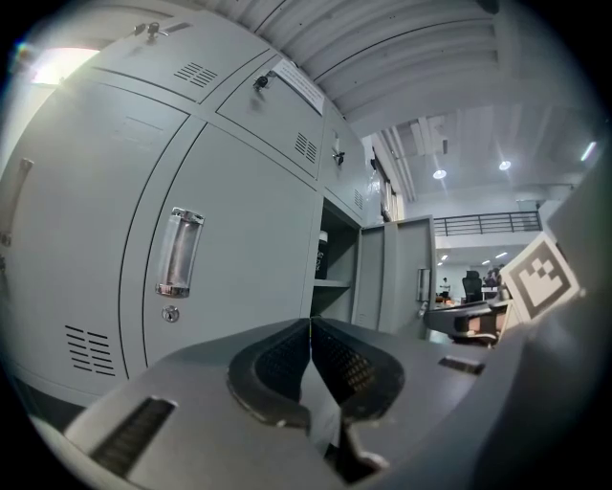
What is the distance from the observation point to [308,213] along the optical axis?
1.026ft

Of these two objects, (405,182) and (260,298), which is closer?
(260,298)

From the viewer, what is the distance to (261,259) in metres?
0.228

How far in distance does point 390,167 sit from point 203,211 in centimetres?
533.2

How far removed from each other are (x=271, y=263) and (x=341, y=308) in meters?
0.429

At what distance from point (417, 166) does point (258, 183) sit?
5677 millimetres

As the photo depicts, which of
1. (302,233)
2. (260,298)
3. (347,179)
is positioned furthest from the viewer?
(347,179)

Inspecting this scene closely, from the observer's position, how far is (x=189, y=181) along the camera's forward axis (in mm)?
149

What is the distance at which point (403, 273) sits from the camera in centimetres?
38.4

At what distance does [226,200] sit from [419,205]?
6721 millimetres

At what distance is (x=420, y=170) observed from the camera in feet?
12.603

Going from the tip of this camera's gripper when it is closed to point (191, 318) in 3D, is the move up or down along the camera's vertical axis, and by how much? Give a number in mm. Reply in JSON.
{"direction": "down", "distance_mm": 39}

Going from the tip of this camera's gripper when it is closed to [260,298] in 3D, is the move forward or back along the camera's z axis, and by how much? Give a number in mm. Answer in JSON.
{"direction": "forward", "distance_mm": 112}

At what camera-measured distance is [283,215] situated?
264mm

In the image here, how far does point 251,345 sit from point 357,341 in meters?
0.058

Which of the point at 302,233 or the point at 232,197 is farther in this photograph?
the point at 302,233

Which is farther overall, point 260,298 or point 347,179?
point 347,179

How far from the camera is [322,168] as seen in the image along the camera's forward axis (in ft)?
1.193

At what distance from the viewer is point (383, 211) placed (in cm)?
347.9

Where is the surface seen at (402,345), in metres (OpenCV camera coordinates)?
(0.049, 0.052, 0.059)

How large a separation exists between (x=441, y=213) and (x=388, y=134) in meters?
3.519

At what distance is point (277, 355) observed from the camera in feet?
0.220

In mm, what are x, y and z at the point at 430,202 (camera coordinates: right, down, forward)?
(4757, -1735, 4493)

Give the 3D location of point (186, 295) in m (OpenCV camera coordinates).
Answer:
(-0.153, 0.061, 0.145)

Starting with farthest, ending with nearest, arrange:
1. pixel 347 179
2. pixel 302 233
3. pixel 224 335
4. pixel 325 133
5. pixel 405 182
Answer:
1. pixel 405 182
2. pixel 347 179
3. pixel 325 133
4. pixel 302 233
5. pixel 224 335

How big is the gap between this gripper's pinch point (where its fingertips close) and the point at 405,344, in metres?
0.067

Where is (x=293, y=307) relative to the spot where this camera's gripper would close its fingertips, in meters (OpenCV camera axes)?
(-0.038, 0.066, 0.160)
